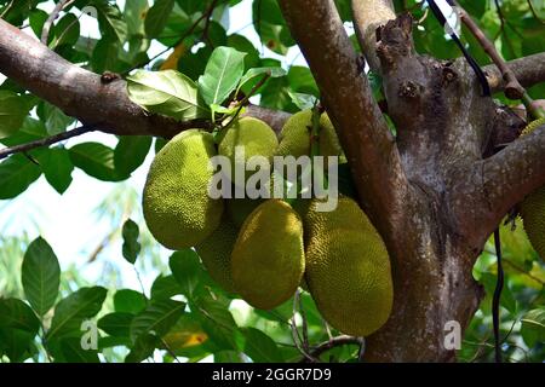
**Question:** So how far away from us is the cluster of jackfruit at x=271, y=226 in this picture? Tell me briefly.
**Answer:** Around 10.9 feet.

**Question:** Do you think point x=309, y=116 or point x=64, y=175 is closer to the camera? Tell me briefly.
**Answer:** Point x=309, y=116 is in front.

**Question:** What depth does the camera see the green jackfruit at x=348, y=269 at? Tell me briefly.
**Answer:** 10.8 feet.

**Question:** how far away is the green leaf at x=166, y=94 from the camera in this shot
Tell me briefly.
**Answer:** Around 11.8 feet.

**Question:** How far off is point x=330, y=169 from whoever took this picture? Tell me briefly.
**Answer:** 11.4 feet or so.

**Question:** What's the z-distance of point x=251, y=226 from the camera? Tell me briefly.
**Answer:** It's roughly 11.0 feet from the lens.

